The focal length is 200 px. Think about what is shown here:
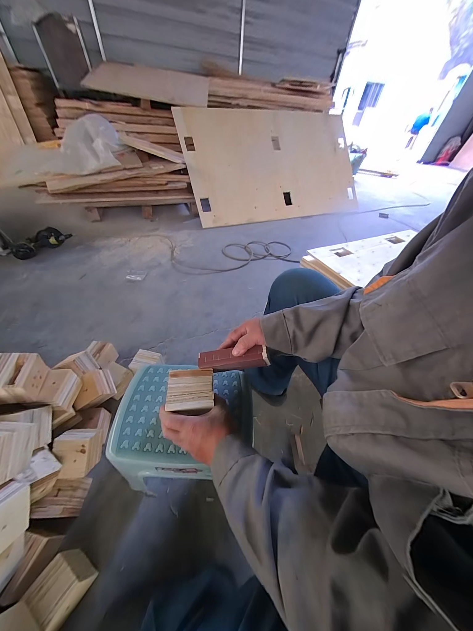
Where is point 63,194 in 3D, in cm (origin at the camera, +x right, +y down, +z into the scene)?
(-134.9, -93.9, 159.3)

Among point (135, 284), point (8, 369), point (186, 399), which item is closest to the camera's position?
point (186, 399)

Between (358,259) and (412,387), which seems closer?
(412,387)

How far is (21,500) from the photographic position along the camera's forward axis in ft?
1.35

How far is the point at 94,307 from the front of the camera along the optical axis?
110.5 cm

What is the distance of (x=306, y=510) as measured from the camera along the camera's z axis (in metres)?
0.23

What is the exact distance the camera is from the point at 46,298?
1.14m

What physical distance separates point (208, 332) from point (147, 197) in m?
1.55

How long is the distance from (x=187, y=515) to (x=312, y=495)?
528 millimetres

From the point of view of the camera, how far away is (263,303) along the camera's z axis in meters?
1.23

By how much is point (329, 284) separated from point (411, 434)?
372 millimetres

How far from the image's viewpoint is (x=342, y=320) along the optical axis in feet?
1.22

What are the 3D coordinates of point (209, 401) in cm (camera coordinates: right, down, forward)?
(-5.2, 16.7, 39.8)

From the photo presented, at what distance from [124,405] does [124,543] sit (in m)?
0.40

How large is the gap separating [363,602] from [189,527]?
1.902 ft

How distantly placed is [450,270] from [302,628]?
314 millimetres

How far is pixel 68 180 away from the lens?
4.870 feet

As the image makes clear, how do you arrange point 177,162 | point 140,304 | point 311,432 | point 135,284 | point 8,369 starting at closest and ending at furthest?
point 8,369 → point 311,432 → point 140,304 → point 135,284 → point 177,162

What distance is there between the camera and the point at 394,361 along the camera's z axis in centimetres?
21.9

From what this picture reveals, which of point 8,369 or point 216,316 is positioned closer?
point 8,369

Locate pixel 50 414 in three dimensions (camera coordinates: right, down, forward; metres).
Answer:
(-0.504, 0.268, 0.554)

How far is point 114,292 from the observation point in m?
1.19

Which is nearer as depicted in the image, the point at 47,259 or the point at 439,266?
the point at 439,266
